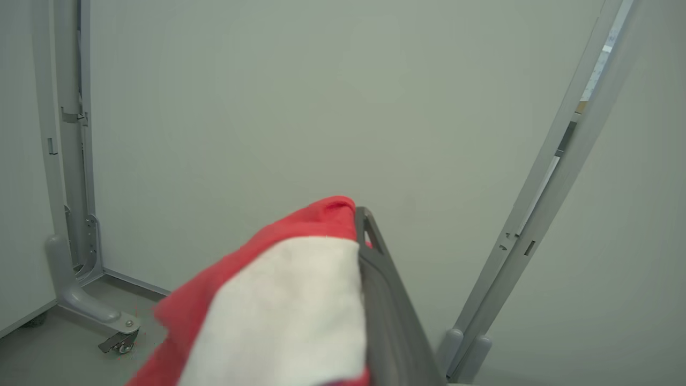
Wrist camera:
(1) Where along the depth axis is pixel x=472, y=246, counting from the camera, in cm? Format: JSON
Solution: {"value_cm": 55.8}
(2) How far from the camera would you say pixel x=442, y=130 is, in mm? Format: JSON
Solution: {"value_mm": 504}
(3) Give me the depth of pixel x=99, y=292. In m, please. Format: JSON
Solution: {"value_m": 0.728}
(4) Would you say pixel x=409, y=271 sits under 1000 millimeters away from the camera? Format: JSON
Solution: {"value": true}
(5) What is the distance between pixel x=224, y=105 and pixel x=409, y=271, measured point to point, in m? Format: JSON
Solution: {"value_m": 0.537}
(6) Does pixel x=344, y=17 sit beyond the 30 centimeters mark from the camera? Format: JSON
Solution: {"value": true}
